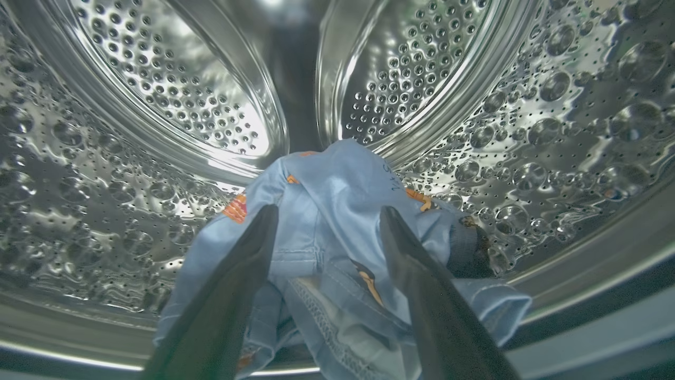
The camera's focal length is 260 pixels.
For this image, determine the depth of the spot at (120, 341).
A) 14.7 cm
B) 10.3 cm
A

